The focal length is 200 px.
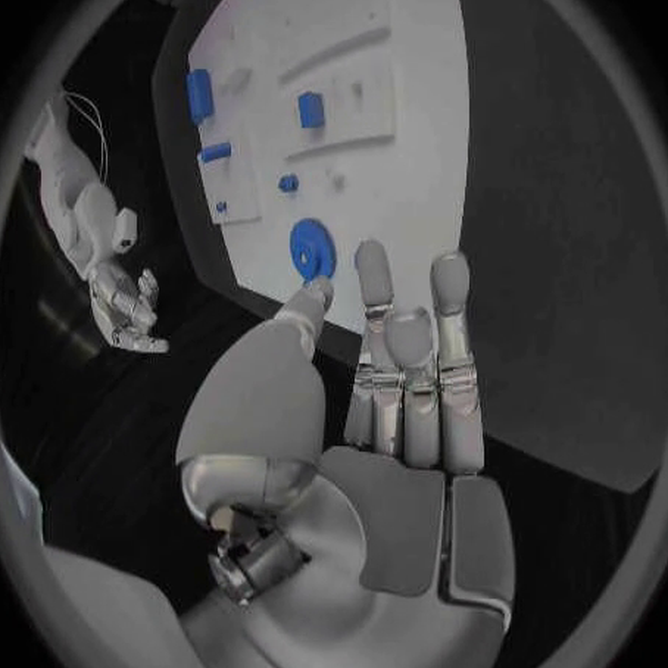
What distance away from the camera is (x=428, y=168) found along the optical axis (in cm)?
12.0

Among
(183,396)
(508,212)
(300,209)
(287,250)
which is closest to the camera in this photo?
(508,212)

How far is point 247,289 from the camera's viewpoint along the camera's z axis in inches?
16.31

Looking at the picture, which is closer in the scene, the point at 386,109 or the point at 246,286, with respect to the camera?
the point at 386,109

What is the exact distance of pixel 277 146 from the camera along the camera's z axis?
18.2 cm

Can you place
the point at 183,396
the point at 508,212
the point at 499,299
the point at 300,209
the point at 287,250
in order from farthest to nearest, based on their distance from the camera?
the point at 183,396 → the point at 287,250 → the point at 300,209 → the point at 499,299 → the point at 508,212

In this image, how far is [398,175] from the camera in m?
0.137

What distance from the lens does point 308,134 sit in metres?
0.151

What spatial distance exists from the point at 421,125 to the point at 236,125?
0.216 m

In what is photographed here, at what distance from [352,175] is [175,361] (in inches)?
47.33

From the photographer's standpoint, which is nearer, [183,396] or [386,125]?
[386,125]

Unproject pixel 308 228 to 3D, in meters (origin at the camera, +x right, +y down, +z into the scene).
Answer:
(-0.027, -0.088, 0.201)

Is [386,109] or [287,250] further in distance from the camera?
[287,250]

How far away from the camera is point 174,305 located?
1105 mm

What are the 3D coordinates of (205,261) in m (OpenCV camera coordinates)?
(-0.384, -0.174, 0.524)

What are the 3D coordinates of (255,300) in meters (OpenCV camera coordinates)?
(-0.168, -0.057, 0.416)

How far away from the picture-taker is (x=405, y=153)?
12.4cm

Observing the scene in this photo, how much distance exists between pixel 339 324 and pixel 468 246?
0.170m

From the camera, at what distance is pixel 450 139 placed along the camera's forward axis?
10.0cm

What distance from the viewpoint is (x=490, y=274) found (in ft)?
0.428

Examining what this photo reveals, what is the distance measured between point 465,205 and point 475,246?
2.7cm

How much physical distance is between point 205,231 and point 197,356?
731 mm

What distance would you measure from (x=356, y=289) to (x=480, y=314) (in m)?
0.127
